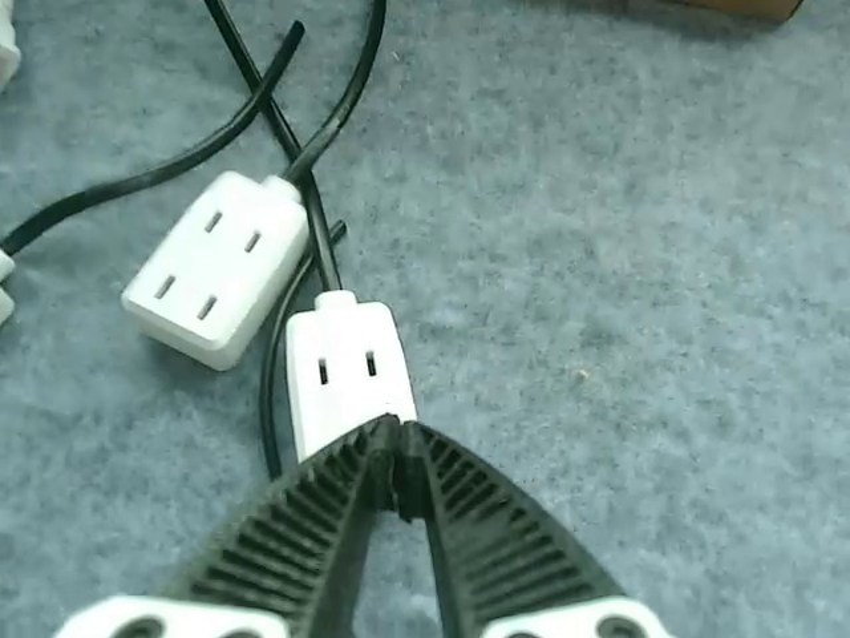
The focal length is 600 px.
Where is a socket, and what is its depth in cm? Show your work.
Pixel: (343, 366)
Opposite edges: (287, 382), (404, 357)
Apparent size = sqrt((404 - 287)**2 + (382 - 357)**2) = 120 px
Real size ~ 2.9 cm
Distance = focal length * real size / apparent size = 600 * 2.9 / 120 = 14.5 cm
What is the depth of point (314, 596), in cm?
8.0
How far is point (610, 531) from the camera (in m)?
0.157
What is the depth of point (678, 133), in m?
0.221
